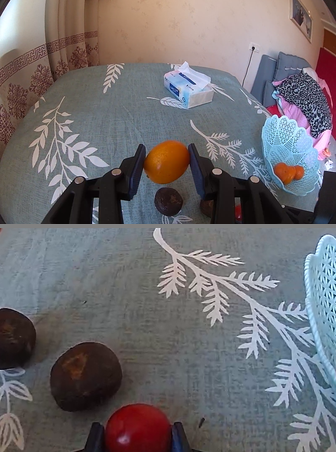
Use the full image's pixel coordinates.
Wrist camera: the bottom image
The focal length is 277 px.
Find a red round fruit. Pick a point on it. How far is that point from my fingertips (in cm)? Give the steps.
Where the fingertips would meet: at (136, 439), depth: about 12.9 cm
Red round fruit: at (138, 435), depth: about 10.8 cm
Ahead = object depth - fingertip depth = 10.8 - 12.9 = -2.1 cm
Right of the fingertips: about 0.1 cm
Down from the fingertips: about -0.7 cm
Straight-line distance = sqrt(ahead^2 + right^2 + down^2) = sqrt((-2.1)^2 + 0.1^2 + (-0.7)^2) = 2.2 cm
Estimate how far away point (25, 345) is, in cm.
16.3
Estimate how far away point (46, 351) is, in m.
0.176
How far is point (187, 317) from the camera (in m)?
0.179
